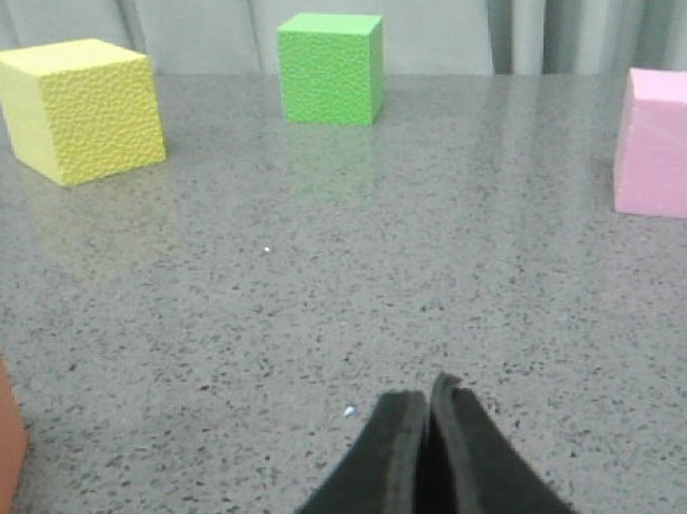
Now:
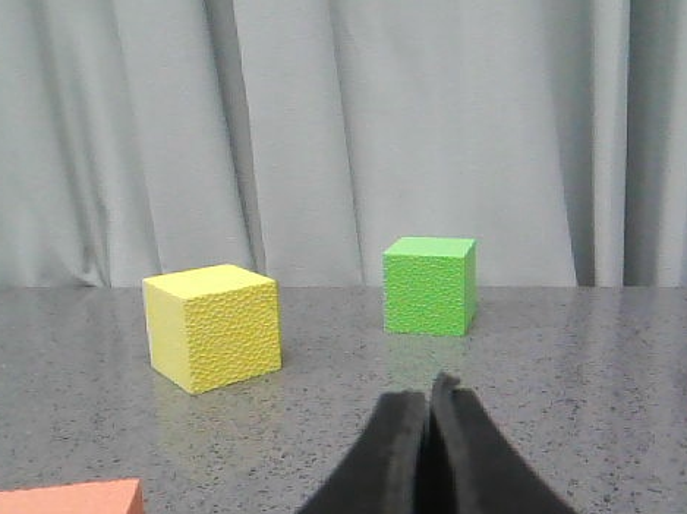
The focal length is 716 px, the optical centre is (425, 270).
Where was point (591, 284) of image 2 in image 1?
[507, 72]
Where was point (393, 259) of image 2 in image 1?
[289, 37]
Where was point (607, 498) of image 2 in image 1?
[512, 280]
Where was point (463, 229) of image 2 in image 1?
[368, 6]
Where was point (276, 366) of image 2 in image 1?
[160, 157]
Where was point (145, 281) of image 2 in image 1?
out of view
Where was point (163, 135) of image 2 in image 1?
out of view
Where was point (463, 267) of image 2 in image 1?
[368, 46]
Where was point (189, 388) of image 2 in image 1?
[60, 180]
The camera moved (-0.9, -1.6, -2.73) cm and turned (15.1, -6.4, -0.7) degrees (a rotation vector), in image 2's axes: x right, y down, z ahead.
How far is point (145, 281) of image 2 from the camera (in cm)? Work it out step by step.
Same point in image 1: out of view, so can't triangulate
Depth by eye ≈ 45.0 cm
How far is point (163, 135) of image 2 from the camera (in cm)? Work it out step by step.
Same point in image 1: out of view, so can't triangulate
Depth by eye ≈ 61.8 cm
